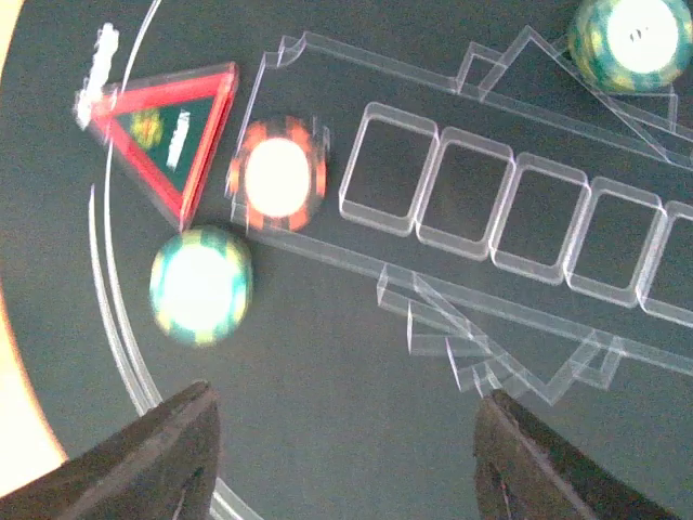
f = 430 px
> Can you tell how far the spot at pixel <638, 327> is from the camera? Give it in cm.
Approximately 19 centimetres.
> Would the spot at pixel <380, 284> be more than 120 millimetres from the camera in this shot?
yep
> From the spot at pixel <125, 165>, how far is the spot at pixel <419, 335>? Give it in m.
My estimate is 0.15 metres.
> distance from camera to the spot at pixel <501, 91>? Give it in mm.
Approximately 185 millimetres.
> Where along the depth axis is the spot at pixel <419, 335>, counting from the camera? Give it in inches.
Its depth is about 8 inches.
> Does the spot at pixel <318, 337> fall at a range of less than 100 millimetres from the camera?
nope
